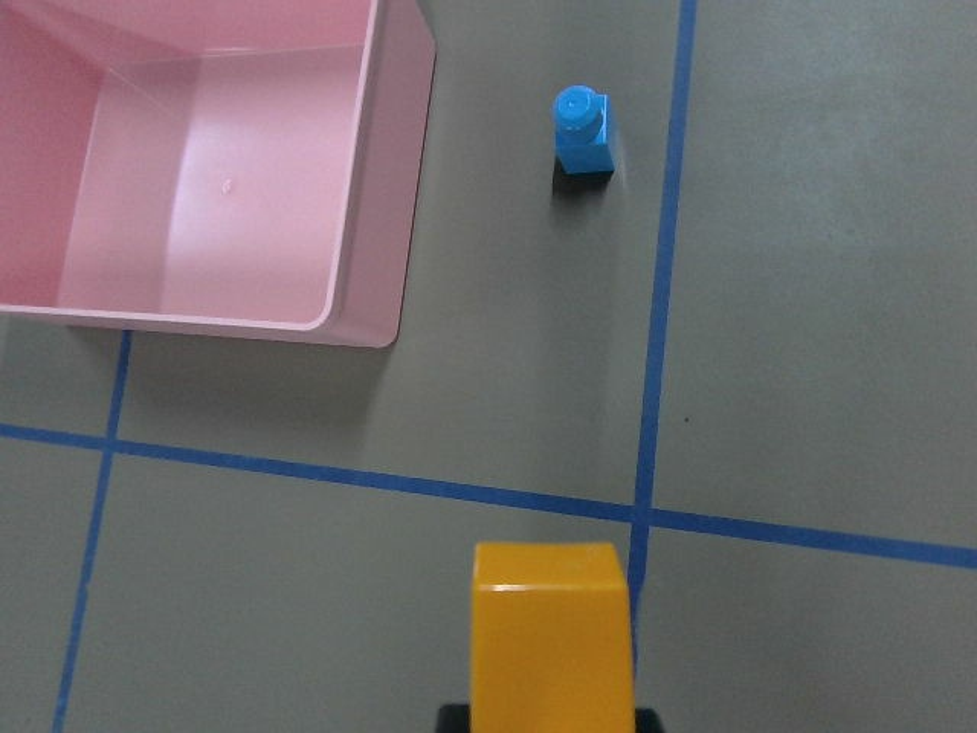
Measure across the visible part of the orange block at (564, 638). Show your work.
Physical span ≈ 3.2 cm
Opposite edges: (472, 638), (629, 638)
Span in pixels = 629 − 472 = 157 px
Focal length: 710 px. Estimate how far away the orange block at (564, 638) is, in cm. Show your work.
Distance = focal length × physical span / span in pixels = 710 × 3.2 / 157 = 14.5 cm
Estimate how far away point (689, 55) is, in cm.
44.0
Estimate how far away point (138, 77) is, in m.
0.576
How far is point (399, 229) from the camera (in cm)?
45.5
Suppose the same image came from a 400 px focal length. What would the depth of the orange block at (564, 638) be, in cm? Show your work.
Distance = focal length × physical span / span in pixels = 400 × 3.2 / 157 = 8.2 cm
